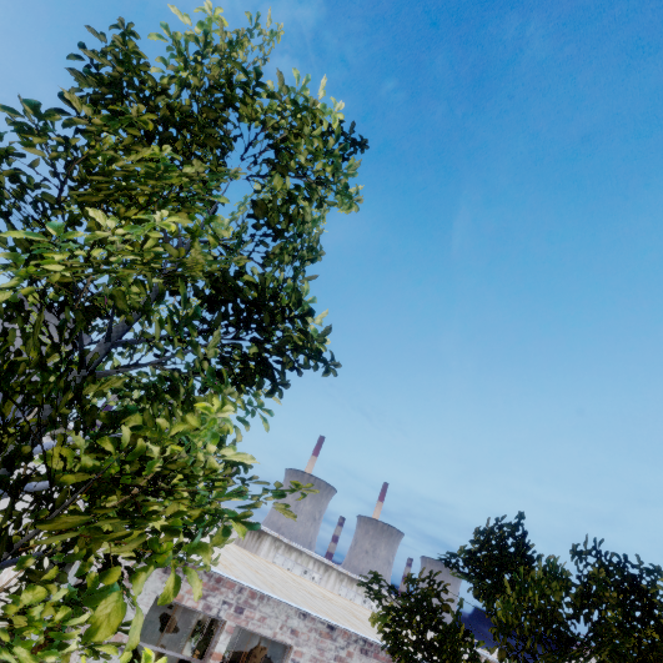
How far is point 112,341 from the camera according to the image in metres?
4.60

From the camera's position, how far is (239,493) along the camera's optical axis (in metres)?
2.10

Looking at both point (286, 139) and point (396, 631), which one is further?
point (396, 631)

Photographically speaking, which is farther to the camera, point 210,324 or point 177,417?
point 210,324

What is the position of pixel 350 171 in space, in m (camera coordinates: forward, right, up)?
(6.08, 0.27, 2.39)

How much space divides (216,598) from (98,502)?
6889 mm

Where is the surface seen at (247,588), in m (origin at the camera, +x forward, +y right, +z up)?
(8.77, -1.89, -5.77)

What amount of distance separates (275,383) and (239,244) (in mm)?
1644

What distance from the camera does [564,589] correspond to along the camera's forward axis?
7.21 metres

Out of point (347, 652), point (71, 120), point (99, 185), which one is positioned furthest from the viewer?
point (347, 652)

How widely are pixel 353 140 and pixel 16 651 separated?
6.95m

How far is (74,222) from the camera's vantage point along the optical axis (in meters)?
4.13

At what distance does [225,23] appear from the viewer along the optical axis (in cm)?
469

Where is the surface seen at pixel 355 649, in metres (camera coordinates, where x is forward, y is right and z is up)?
(10.16, 0.61, -8.32)

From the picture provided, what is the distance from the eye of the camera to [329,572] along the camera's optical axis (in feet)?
116

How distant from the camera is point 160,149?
192 inches

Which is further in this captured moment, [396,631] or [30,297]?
[396,631]

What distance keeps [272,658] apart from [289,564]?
144 ft

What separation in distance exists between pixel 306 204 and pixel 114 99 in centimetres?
276

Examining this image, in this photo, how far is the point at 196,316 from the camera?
11.6ft

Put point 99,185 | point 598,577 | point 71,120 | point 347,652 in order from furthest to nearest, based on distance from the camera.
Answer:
1. point 347,652
2. point 598,577
3. point 99,185
4. point 71,120

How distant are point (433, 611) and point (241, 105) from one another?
26.9ft

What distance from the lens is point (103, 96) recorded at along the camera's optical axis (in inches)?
180
